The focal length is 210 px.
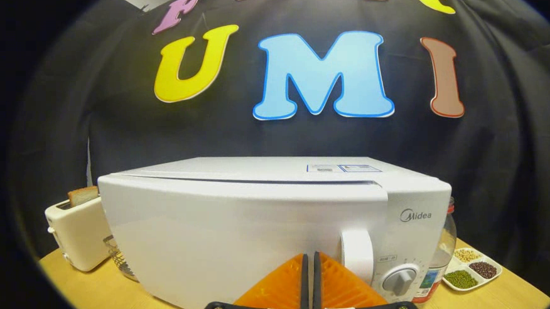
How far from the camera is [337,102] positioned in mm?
470

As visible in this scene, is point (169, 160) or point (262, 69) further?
point (169, 160)

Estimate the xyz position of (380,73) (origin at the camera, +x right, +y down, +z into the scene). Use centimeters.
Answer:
(25.7, -25.2, 44.4)

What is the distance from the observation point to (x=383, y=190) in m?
0.134

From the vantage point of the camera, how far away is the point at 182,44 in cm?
58.4

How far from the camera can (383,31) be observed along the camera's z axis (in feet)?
1.458

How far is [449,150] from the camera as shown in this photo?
41.5cm

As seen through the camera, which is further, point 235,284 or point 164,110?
point 164,110

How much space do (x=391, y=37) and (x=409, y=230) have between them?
60.6 cm

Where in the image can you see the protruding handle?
(357, 256)

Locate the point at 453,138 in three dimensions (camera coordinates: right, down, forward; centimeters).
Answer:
(48.5, -6.9, 41.0)

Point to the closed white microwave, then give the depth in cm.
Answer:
(257,229), 14.5 cm

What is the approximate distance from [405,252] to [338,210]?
0.089 m

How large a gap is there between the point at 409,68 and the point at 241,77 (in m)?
0.459

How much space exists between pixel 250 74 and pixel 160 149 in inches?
14.77

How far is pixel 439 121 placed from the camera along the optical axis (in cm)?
41.9

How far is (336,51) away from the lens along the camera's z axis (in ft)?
1.543

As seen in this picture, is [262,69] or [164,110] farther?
[164,110]

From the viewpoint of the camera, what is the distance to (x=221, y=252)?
0.507ft
